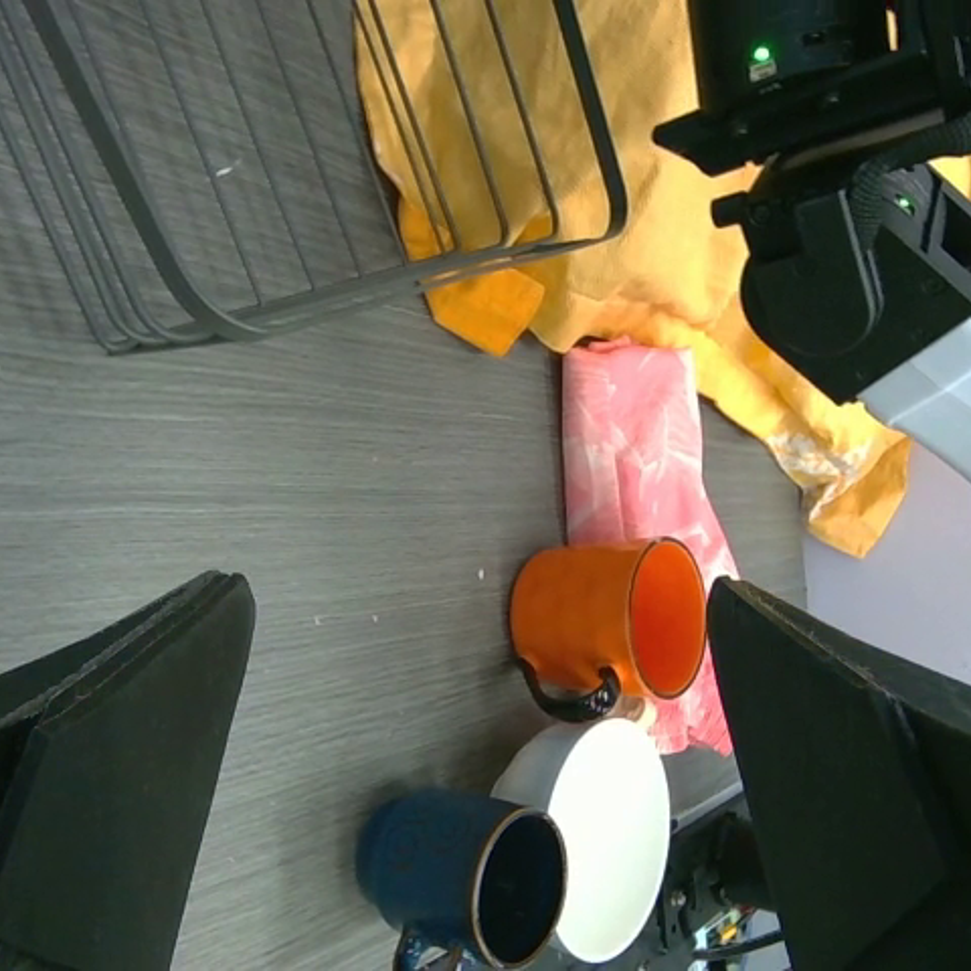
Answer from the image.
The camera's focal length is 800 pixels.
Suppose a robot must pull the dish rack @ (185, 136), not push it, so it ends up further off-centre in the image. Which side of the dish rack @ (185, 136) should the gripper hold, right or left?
left
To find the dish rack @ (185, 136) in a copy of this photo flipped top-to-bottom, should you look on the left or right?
left
